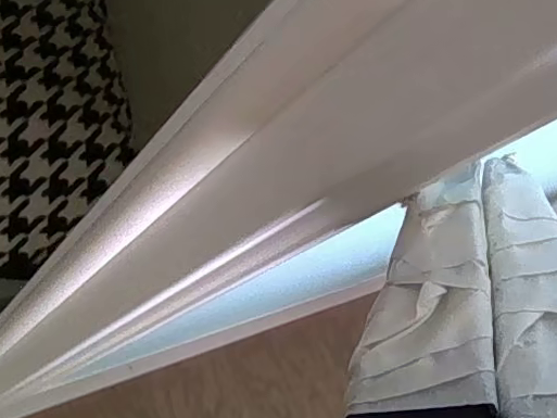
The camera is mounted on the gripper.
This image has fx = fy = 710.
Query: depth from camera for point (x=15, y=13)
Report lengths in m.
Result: About 0.474m from the camera.
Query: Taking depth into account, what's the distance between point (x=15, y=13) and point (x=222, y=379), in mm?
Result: Somewhere around 363mm.
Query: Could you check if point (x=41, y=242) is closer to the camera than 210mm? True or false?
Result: false
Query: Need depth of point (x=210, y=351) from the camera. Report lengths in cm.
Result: 68.2cm from the camera.
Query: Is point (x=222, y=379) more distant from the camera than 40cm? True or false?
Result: true
